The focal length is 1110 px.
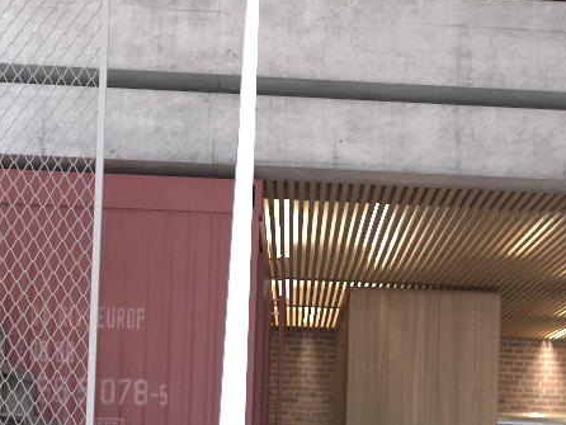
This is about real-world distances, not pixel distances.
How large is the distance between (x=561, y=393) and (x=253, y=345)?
8694 mm

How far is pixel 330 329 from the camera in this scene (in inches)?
567

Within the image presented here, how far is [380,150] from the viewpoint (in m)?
7.12

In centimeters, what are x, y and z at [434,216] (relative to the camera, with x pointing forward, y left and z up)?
(829, -112, -3)

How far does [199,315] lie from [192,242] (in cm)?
46

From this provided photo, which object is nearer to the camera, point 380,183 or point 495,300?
point 380,183

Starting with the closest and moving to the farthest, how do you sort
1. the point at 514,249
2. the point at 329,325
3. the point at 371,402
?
1. the point at 514,249
2. the point at 371,402
3. the point at 329,325

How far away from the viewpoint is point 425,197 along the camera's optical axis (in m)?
7.67

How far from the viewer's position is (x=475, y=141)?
23.4 feet

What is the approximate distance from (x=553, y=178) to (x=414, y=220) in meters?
1.49

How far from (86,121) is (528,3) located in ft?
9.38

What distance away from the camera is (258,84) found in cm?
738

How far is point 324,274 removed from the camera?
11.1 metres

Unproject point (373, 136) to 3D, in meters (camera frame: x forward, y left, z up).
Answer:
(7.15, -0.57, 0.46)

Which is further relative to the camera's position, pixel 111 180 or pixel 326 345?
pixel 326 345

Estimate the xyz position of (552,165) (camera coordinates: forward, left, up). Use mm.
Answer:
(7095, -1695, 294)

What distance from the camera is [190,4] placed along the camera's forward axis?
7346 mm

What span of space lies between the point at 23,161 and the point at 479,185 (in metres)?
2.89

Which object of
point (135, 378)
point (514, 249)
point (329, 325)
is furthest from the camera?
point (329, 325)

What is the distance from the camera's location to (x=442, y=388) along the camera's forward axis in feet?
34.9

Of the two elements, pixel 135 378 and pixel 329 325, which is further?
pixel 329 325

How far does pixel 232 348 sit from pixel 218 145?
165 inches

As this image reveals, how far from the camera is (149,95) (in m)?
7.21
